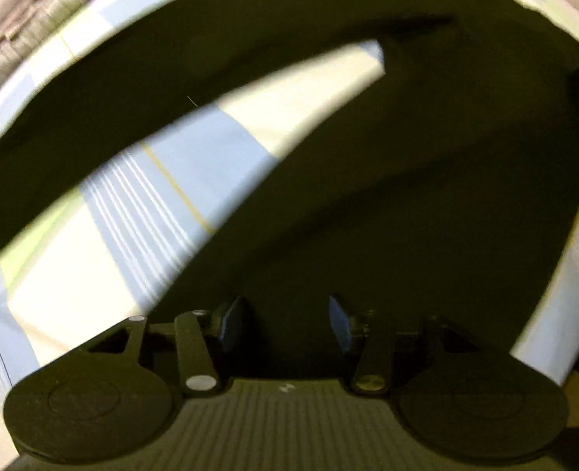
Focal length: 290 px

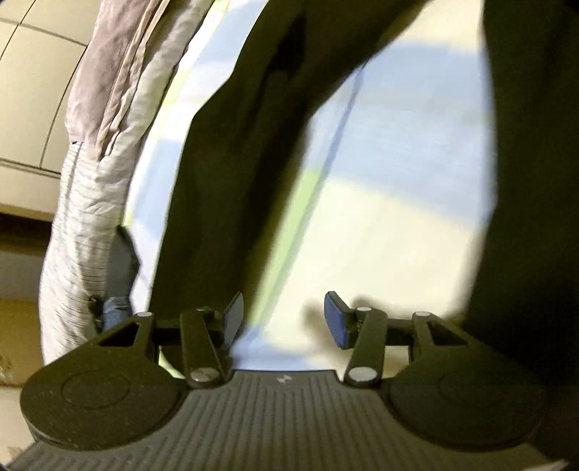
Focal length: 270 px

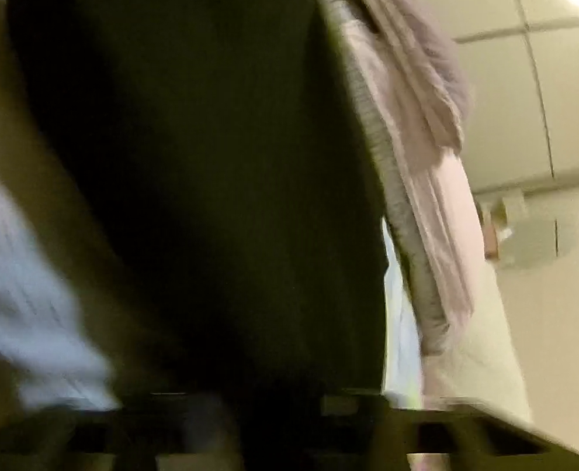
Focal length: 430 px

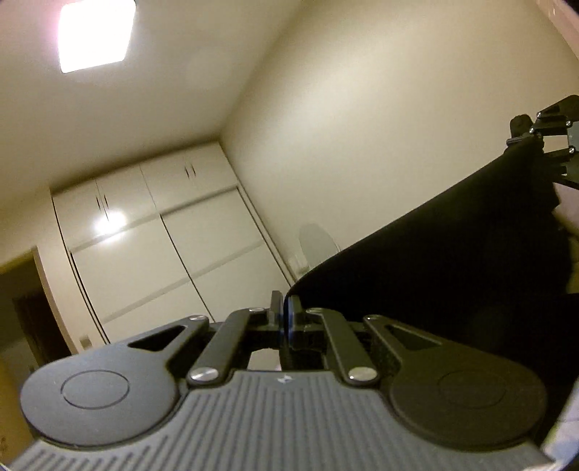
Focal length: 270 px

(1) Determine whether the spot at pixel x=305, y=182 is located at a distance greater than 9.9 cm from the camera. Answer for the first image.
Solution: Yes
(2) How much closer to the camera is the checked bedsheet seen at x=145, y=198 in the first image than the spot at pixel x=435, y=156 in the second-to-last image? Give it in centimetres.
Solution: 61.1 cm
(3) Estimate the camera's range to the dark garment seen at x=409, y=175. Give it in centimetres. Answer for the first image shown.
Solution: 16.9 cm
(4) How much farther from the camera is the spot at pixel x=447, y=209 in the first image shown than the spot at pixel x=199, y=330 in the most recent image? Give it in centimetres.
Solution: 7.2 cm
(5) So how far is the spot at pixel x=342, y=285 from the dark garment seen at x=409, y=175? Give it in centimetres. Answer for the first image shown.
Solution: 8.1 cm
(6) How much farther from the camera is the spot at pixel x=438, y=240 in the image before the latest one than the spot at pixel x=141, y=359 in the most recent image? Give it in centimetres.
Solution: 78.6 cm
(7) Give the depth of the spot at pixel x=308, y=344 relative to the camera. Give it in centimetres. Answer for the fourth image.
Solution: 10.4 cm
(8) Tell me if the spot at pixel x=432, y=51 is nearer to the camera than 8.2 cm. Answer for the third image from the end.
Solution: No
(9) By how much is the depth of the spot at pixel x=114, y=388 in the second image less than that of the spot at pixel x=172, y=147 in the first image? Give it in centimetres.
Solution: 15.4 cm
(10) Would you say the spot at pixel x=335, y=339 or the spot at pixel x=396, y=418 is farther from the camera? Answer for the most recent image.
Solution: The spot at pixel x=335, y=339
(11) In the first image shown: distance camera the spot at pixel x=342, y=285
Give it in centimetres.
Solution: 16.0 cm
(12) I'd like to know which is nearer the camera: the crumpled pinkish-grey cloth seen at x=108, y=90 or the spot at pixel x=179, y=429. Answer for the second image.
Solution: The spot at pixel x=179, y=429
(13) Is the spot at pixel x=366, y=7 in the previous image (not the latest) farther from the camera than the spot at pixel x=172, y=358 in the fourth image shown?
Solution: Yes
